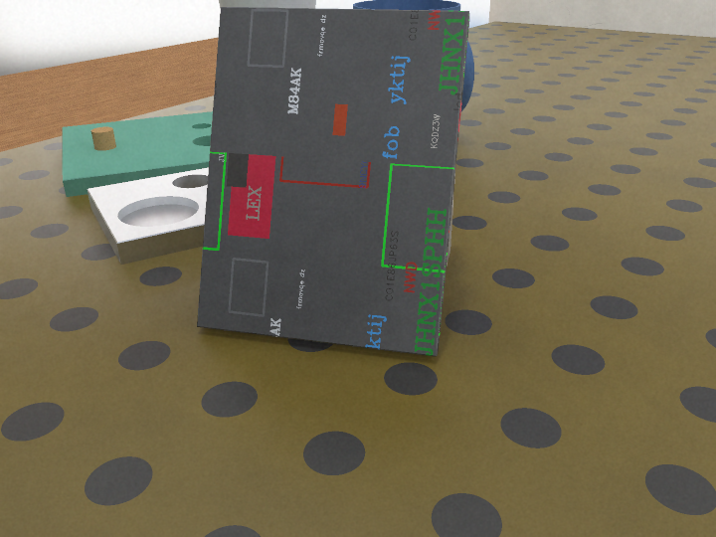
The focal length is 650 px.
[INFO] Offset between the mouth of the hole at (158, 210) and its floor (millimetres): 5 mm
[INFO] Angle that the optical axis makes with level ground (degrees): 28°
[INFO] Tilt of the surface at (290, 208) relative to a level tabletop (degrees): 65°
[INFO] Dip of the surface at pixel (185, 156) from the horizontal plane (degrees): 0°
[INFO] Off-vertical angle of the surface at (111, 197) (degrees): 90°
